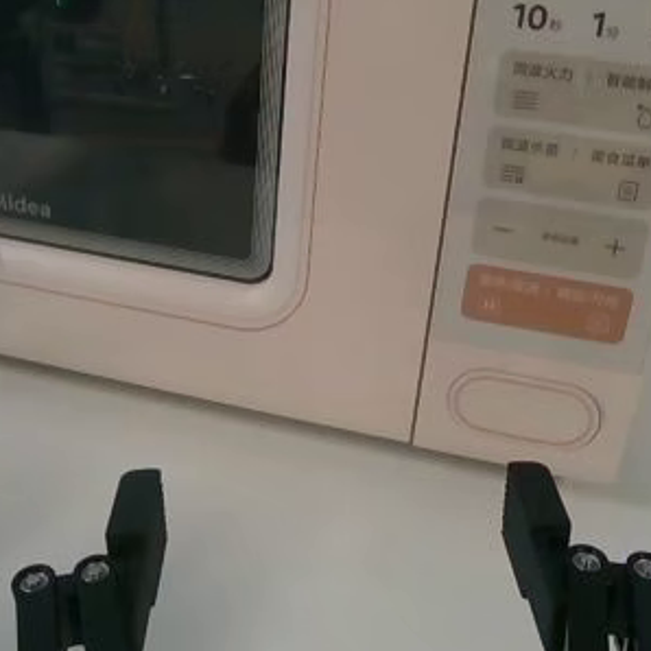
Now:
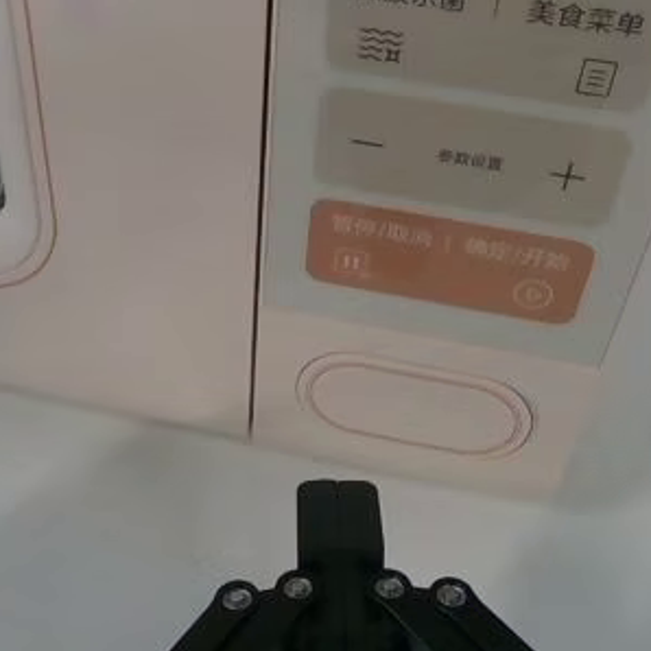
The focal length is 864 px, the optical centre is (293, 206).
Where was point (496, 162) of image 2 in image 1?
[575, 240]
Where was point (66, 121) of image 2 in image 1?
[327, 218]
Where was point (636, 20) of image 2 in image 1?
[647, 160]
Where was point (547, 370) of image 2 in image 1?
[608, 378]
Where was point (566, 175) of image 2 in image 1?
[614, 247]
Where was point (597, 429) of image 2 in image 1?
[644, 462]
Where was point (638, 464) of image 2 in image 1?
out of view
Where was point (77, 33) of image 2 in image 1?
[343, 167]
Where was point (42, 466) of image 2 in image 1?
[268, 460]
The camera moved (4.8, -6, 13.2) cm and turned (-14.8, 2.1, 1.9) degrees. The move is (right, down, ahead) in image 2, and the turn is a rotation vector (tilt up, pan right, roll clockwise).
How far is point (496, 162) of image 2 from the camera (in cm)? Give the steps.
Same point in image 1: (575, 240)
Lens distortion: small
Corrected for the turn = (575, 240) rotated by (14.8, -2.1, -1.9) degrees = (544, 6)
Shift in y = 6 - 162 = -156 px
Pixels from centre = 6 - 206 = -200 px
Depth = (focal length * move down - pixels from centre * move ahead) / shift = (864 * (-6) - (-200) * 13.2) / (-156) = (-5184 - (-2640)) / (-156) = -2544 / (-156) = 16.3 cm
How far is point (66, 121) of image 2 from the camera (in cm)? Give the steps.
Same point in image 1: (327, 218)
Lens distortion: small
Corrected for the turn = (327, 218) rotated by (14.8, -2.1, -1.9) degrees = (292, -10)
Shift in x = 292 - 66 = 226 px
Pixels from centre = 292 - 293 = -1 px
Depth = (focal length * move right - pixels from centre * move ahead) / shift = (864 * 4.8 - (-1) * 13.2) / 226 = (4147.2 - (-13.2)) / 226 = 4160.4 / 226 = 18.4 cm
